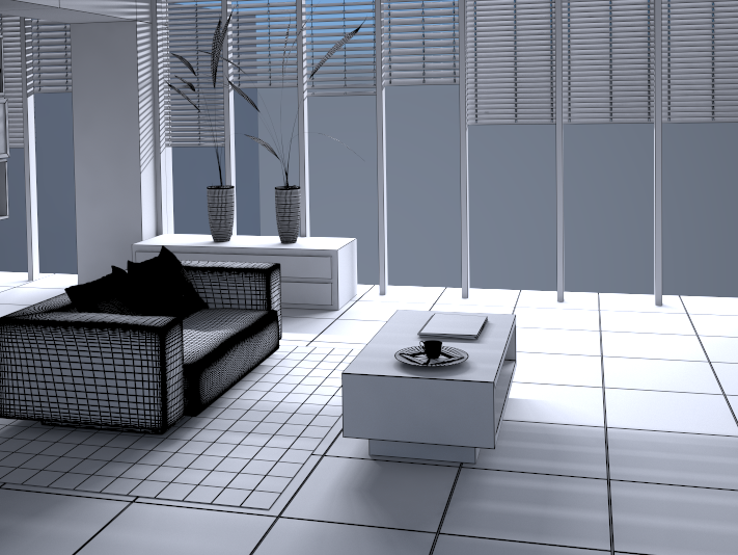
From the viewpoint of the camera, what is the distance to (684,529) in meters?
3.48

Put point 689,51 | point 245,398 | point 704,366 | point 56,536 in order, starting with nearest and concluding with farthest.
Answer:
point 56,536 → point 245,398 → point 704,366 → point 689,51

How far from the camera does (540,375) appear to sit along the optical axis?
527 centimetres

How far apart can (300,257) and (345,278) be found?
404mm

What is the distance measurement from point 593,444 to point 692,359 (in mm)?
1583

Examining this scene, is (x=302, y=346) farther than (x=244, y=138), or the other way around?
(x=244, y=138)

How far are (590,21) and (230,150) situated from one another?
9.95 feet

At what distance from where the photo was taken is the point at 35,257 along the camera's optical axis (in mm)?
8156

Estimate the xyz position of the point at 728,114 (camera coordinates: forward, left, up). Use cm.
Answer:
(664, -263, 118)

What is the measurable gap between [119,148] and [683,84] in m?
4.44

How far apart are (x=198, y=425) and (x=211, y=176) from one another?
47.6 feet

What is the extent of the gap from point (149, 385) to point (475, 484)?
1.52 m

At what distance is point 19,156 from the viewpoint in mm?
13725

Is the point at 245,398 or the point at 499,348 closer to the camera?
the point at 499,348

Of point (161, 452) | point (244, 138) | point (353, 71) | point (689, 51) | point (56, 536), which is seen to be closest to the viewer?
point (56, 536)

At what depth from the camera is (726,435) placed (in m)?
4.36

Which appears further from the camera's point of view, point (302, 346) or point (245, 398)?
point (302, 346)

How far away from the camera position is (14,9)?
242 inches

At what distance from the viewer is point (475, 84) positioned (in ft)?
23.0

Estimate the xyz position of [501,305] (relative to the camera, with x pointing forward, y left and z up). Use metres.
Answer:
(6.98, -0.99, -0.20)

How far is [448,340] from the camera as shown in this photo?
178 inches

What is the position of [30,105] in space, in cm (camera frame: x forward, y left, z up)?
(789, 299, 150)

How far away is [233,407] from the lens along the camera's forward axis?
4.79 m
